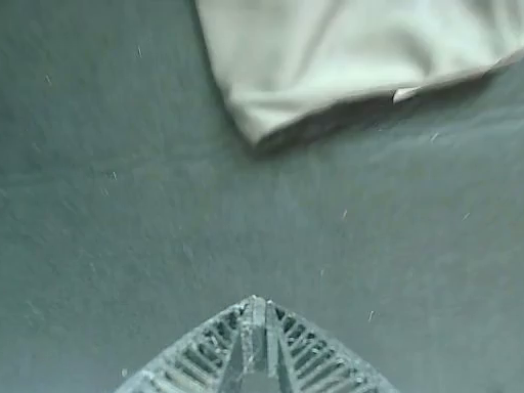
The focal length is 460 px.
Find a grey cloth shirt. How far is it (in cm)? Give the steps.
Pixel: (289, 58)
Opposite edges: (214, 71), (487, 71)
Apparent span = 487 − 214 = 273 px
True span ≈ 15.1 cm
Depth = focal length × true span ÷ apparent span = 460 × 15.1 ÷ 273 = 25.4 cm
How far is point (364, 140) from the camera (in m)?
0.28
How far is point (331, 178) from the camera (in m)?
0.28
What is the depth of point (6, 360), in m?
0.28
